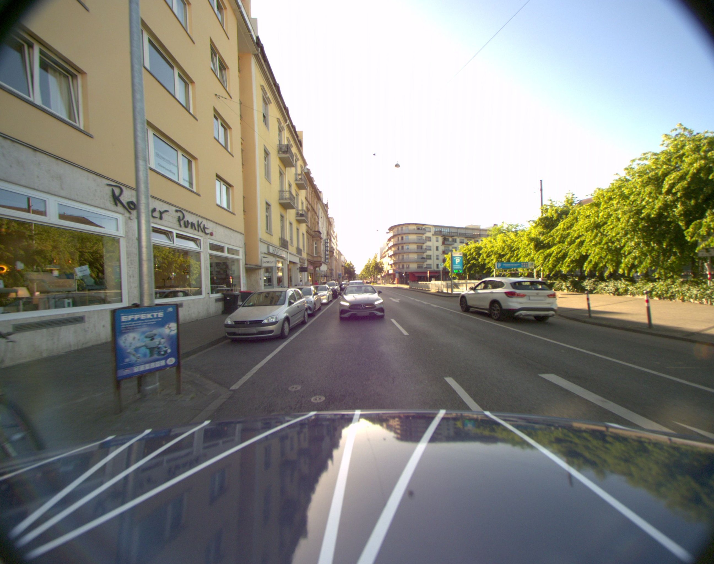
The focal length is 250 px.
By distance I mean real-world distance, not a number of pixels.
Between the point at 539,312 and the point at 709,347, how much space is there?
143 inches

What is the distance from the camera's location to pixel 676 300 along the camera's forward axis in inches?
471

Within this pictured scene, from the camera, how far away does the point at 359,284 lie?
2236 cm

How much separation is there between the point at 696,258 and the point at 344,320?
14215mm

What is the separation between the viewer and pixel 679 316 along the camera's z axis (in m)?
10.1

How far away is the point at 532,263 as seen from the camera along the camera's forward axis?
25.6 metres

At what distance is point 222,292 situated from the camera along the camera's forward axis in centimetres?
1386

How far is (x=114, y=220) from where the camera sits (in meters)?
6.88

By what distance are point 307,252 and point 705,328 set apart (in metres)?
30.9

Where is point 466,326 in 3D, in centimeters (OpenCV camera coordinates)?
(399, 155, 928)

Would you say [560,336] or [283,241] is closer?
[560,336]

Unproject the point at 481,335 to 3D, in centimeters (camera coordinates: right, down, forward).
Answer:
(390, 162, 796)

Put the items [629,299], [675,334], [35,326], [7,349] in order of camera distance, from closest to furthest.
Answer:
[7,349] < [35,326] < [675,334] < [629,299]

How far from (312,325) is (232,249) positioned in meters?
6.89

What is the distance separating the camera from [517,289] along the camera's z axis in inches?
321

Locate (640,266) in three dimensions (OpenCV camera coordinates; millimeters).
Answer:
(16341, -1052, 14515)

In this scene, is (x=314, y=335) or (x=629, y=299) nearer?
(x=314, y=335)

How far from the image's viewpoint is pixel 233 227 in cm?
1343

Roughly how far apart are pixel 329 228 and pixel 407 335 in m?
57.1

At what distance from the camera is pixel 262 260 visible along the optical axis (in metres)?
17.3

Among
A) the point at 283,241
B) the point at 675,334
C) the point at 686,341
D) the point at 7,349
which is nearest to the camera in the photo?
the point at 7,349

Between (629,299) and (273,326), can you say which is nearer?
(273,326)

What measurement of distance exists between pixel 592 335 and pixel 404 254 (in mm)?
68316
